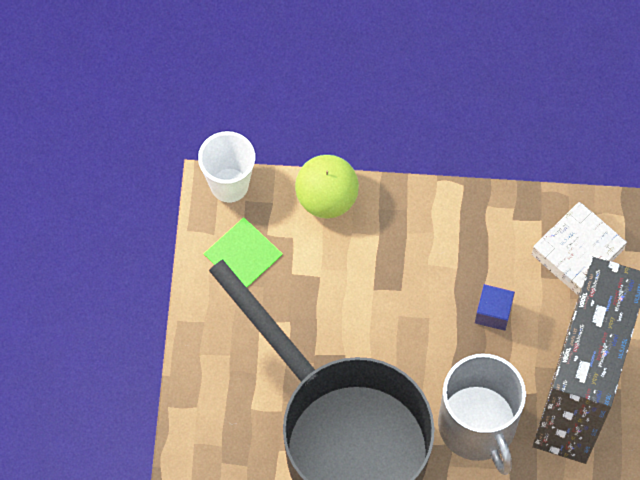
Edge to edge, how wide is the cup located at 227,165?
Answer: A gripper closing on the cup located at 227,165 needs an opening of about 0.06 metres.
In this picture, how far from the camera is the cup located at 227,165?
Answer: The cup located at 227,165 lies at roughly 2.44 metres from the camera.
